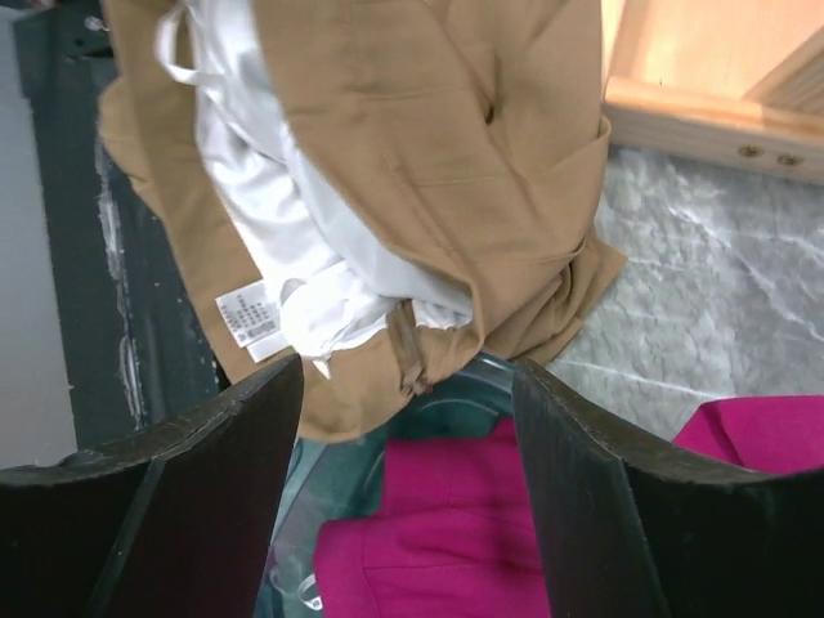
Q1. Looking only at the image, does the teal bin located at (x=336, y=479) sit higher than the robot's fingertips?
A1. no

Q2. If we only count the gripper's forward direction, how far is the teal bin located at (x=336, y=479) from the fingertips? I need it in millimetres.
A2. 47 mm

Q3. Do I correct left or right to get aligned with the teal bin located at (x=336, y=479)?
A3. left

